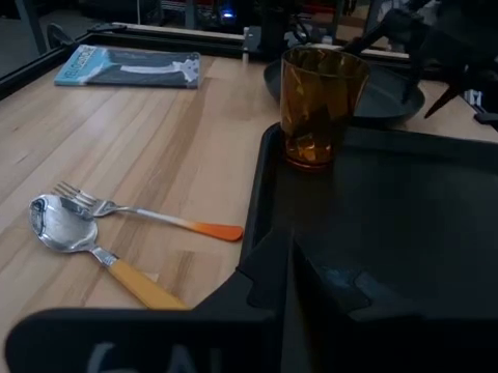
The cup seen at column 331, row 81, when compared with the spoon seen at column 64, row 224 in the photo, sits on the right.
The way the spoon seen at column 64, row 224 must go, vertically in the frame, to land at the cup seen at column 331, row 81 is up.
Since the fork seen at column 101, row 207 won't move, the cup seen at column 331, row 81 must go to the left in the image to meet it.
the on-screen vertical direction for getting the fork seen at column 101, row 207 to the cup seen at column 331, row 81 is up
